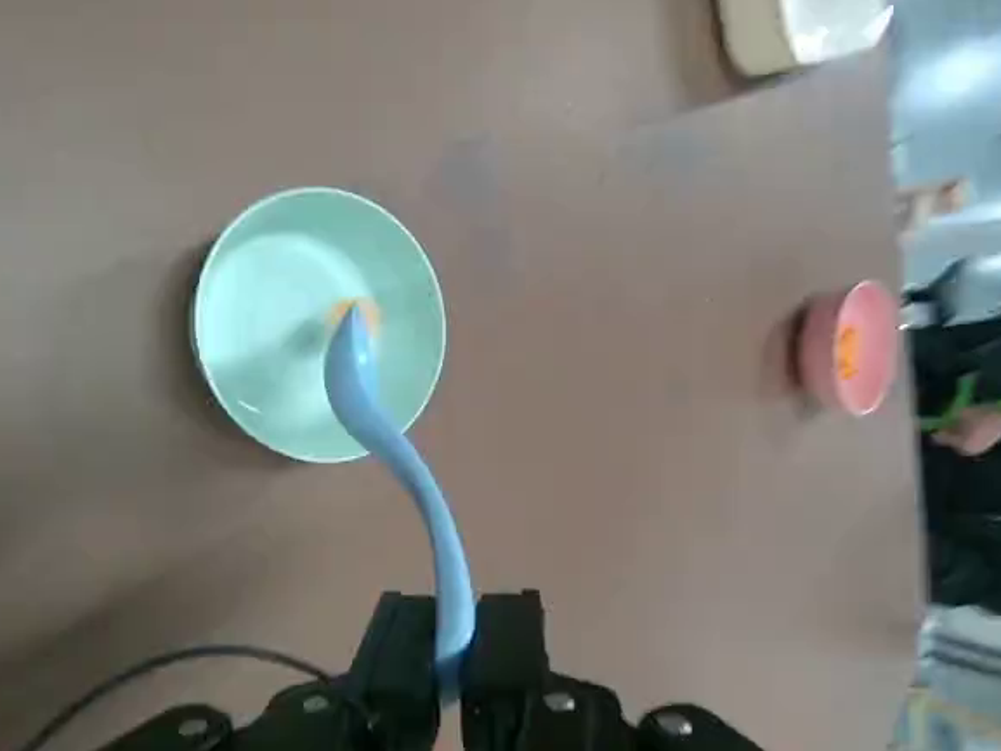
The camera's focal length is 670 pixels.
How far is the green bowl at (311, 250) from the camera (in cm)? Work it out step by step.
Real size ≈ 11.6 cm
Edge pixels: (212, 388), (425, 258)
Size in pixels = sqrt((425 - 212)^2 + (388 - 258)^2) = 250 px
Depth = focal length * real size / size in pixels = 670 * 11.6 / 250 = 31.1 cm
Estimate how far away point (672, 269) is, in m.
0.54
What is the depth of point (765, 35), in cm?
53.3
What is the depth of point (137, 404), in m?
0.29
